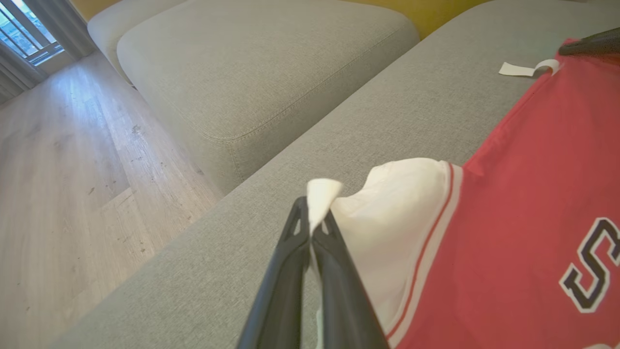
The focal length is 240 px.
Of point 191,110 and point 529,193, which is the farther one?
point 191,110

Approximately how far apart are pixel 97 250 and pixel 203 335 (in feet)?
2.73

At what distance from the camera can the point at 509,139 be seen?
203 mm

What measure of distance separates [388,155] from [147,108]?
56.68 inches

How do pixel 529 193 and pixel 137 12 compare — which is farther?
pixel 137 12

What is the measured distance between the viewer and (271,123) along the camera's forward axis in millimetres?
398

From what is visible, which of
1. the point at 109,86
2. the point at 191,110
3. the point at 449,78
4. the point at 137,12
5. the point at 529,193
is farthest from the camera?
the point at 109,86

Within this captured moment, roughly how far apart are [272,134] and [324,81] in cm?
14.1

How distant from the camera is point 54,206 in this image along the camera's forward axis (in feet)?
3.02

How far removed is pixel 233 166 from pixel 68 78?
8.768ft

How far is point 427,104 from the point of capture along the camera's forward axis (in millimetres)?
266

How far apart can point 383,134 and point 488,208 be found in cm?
12.1

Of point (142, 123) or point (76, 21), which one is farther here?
point (76, 21)

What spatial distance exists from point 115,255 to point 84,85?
1824mm

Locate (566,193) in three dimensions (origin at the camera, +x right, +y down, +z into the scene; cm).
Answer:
(18.9, 0.6, 16.6)

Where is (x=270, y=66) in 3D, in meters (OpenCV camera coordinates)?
(-0.076, -0.227, 0.448)

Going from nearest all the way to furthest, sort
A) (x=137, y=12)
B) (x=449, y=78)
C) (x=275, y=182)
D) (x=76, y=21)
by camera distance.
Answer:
(x=275, y=182), (x=449, y=78), (x=137, y=12), (x=76, y=21)

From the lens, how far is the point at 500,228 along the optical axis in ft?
0.53

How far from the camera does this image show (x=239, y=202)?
255 millimetres

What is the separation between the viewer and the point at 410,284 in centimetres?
14.5

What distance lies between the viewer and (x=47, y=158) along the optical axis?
1176 millimetres

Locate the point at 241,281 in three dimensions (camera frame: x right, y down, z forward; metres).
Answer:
(-0.056, 0.078, 0.192)

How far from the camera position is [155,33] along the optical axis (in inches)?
30.09
